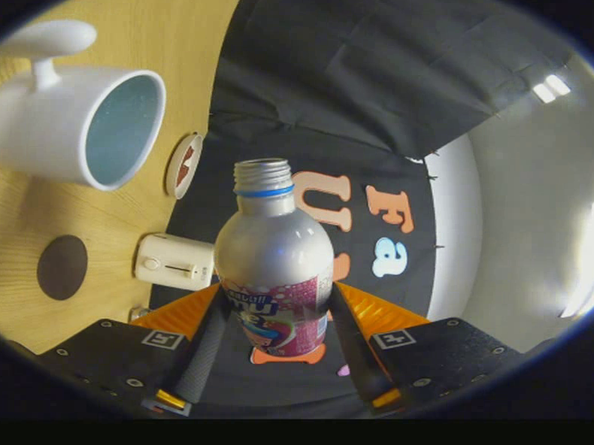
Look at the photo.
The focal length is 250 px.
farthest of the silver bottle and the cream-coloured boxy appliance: the cream-coloured boxy appliance
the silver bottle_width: 2.3 in
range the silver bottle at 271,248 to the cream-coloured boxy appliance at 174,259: 16.4 in
